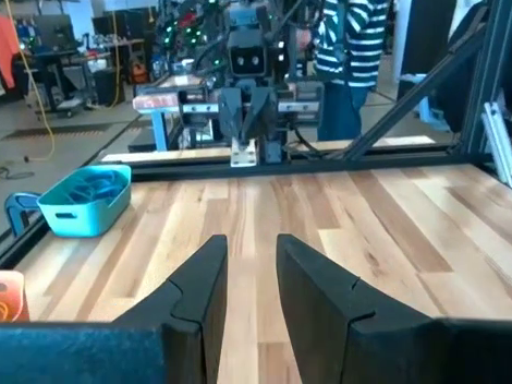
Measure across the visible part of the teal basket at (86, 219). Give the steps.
Physical size ≈ 13.6 cm
Edge pixels: (38, 204), (130, 199)
Size in pixels = sqrt((130 - 38)^2 + (204 - 199)^2) = 92 px
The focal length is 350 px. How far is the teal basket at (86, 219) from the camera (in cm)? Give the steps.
Depth = focal length * physical size / size in pixels = 350 * 13.6 / 92 = 51.7 cm
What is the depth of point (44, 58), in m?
4.702
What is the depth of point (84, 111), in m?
5.220
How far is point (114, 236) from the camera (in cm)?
52.0
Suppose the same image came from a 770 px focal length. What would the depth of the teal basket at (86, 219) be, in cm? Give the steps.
Depth = focal length * physical size / size in pixels = 770 * 13.6 / 92 = 113.8 cm
